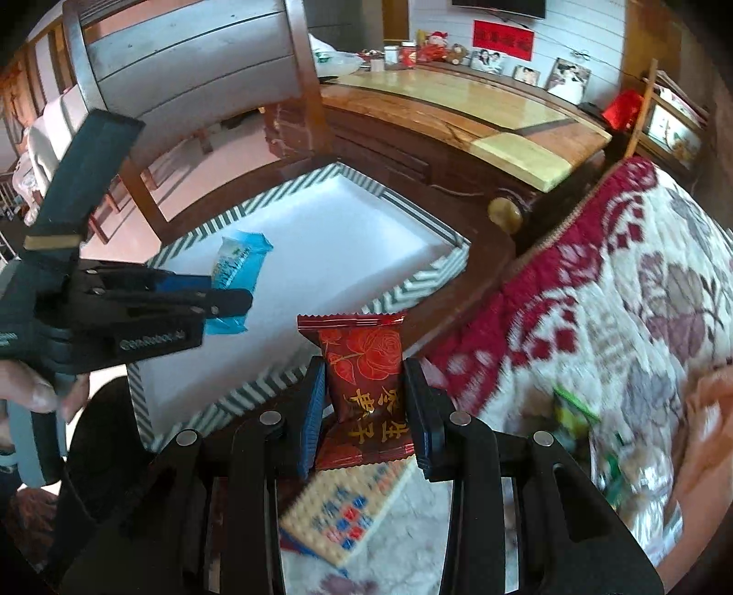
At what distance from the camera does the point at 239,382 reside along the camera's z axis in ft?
0.69

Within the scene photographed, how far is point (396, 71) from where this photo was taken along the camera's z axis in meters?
0.98

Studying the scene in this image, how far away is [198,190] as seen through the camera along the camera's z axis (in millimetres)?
1290

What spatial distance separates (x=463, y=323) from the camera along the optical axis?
0.26m

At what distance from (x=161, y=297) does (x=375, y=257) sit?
0.683 feet

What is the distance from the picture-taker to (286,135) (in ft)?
3.66

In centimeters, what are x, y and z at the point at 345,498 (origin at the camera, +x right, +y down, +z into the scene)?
(-1.1, 13.3, 15.6)

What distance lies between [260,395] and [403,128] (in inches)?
24.68

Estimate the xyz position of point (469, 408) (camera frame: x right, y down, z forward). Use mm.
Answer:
(83, 85, 199)

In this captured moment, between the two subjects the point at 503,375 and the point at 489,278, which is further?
the point at 489,278

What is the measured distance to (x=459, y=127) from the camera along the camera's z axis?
18.83 inches

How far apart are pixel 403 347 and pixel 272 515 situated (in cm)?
19.2

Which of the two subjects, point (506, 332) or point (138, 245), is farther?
point (138, 245)

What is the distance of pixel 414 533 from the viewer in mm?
147

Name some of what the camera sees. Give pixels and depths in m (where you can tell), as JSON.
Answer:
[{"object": "quilt", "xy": [641, 284]}, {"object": "red rose-print snack", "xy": [363, 365], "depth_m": 0.112}, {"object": "biscuit pack", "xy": [352, 513], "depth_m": 0.148}]

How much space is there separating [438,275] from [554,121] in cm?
81.8

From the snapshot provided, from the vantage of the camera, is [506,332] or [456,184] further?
[456,184]

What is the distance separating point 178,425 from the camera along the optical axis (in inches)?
6.05
